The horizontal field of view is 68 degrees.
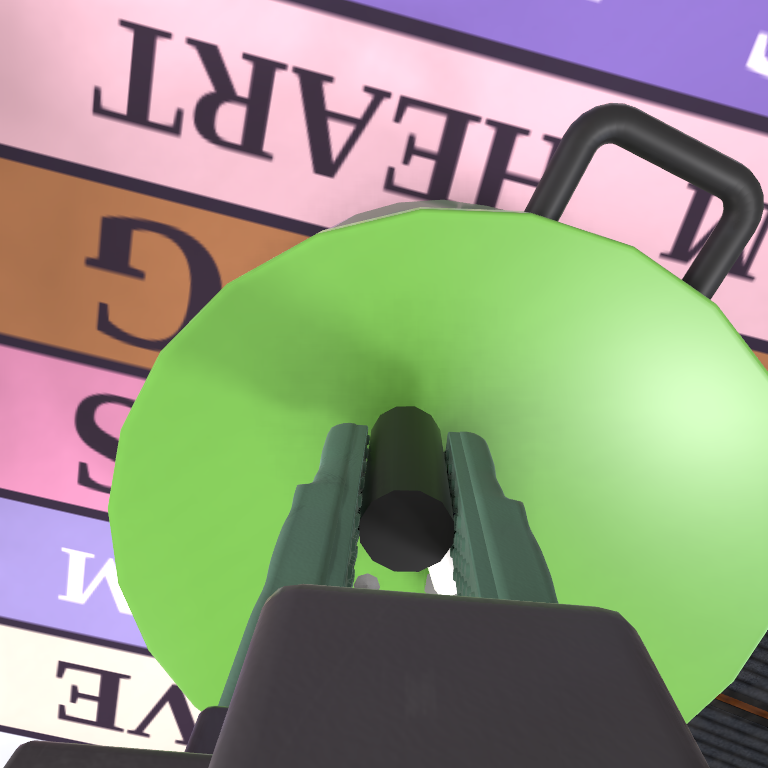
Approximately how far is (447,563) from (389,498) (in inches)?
2.99

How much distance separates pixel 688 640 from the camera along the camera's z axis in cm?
21.9

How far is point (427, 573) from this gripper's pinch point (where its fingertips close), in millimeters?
56

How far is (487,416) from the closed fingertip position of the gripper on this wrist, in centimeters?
3.9

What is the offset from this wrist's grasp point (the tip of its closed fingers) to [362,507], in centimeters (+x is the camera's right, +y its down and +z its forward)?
(-1.1, 0.8, -3.5)

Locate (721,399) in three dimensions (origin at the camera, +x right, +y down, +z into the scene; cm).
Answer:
(11.0, 0.5, 18.7)

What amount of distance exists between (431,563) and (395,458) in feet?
0.085

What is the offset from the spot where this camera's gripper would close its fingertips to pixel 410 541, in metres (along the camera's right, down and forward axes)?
(0.000, 0.015, -0.037)

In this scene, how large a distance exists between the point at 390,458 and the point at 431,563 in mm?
27

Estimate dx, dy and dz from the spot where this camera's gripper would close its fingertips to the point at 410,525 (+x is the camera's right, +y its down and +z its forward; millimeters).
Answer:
(0, 11, -38)

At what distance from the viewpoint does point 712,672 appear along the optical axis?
224 mm

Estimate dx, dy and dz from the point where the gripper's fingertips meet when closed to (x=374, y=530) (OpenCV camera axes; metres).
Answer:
(-0.009, 0.013, -0.038)

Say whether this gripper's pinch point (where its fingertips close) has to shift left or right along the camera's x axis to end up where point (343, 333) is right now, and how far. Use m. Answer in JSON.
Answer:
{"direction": "left", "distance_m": 0.019}

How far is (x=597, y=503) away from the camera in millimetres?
201

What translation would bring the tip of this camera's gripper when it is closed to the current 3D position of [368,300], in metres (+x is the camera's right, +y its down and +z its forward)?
(-0.011, -0.047, 0.013)

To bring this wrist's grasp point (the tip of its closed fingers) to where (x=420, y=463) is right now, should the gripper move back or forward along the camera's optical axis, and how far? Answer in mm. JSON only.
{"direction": "back", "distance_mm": 28}

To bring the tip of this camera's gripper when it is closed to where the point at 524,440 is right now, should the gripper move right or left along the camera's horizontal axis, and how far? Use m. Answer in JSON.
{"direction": "right", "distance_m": 0.041}

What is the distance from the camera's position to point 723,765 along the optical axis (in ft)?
4.722

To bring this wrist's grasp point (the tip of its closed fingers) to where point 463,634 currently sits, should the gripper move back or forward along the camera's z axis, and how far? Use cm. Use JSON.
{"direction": "back", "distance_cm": 12.3}

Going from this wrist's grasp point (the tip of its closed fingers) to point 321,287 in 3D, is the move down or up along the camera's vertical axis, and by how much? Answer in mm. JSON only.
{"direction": "up", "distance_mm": 51}
